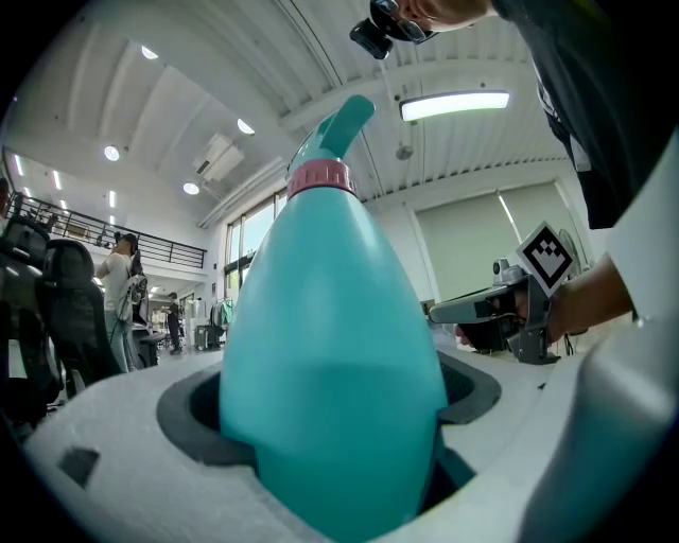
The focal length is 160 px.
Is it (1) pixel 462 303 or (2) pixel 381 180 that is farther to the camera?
(2) pixel 381 180

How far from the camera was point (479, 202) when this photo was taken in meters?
2.16

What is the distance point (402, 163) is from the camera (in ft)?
6.42

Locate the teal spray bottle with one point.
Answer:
[334, 361]

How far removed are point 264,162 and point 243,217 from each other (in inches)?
81.58

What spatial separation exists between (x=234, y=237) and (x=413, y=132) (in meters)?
5.98

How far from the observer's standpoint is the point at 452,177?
2204 mm

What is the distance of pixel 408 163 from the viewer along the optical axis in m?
1.95

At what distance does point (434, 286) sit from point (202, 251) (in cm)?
746.6

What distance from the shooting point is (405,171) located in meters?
2.11

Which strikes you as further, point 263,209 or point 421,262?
point 263,209

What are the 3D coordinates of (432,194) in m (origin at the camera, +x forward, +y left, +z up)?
(2.366, -1.585, 1.310)

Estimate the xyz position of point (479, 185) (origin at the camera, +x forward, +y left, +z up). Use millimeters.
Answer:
(2014, -2372, 1467)

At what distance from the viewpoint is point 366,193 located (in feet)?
8.56

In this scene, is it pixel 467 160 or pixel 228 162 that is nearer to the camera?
pixel 467 160

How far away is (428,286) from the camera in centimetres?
235.0

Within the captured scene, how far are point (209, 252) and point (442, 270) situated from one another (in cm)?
723.5

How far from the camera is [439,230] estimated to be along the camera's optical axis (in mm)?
2423
